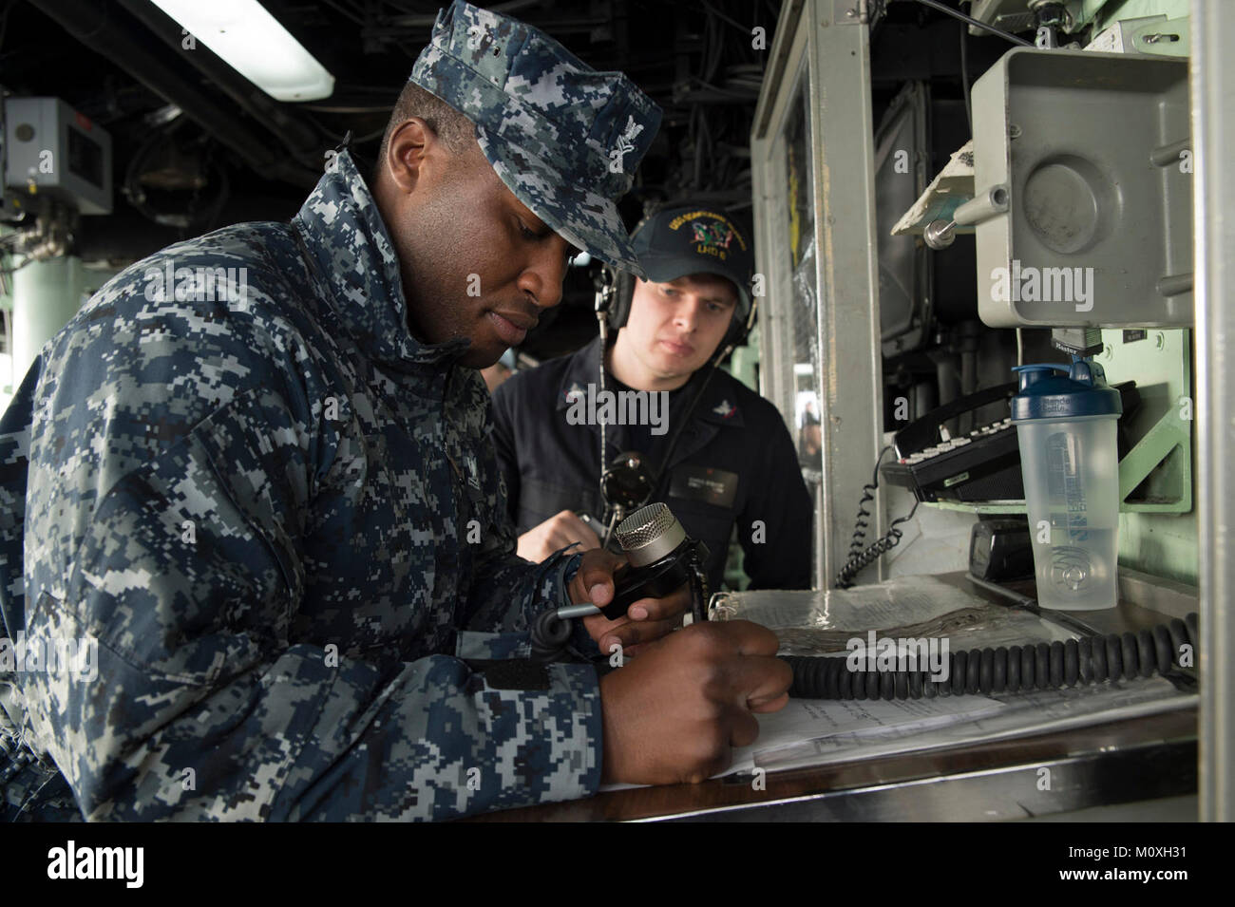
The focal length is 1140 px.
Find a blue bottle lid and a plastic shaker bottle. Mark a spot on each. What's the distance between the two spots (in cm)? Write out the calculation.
Blue bottle lid: at (1063, 391), depth ≈ 91.7 cm
Plastic shaker bottle: at (1071, 481), depth ≈ 96.1 cm
Gap across the image ≈ 7.6 cm
Depth gap = 96.1 - 91.7 = 4.4 cm
Straight-line distance = √(gap across the image² + depth gap²) = √(7.6² + 4.4²) = 8.8 cm
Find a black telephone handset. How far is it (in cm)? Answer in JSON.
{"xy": [635, 579], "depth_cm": 89.5}
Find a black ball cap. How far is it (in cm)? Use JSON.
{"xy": [696, 248], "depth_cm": 169.0}
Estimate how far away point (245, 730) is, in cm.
67.9
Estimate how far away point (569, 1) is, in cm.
219.2
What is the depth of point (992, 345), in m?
1.584
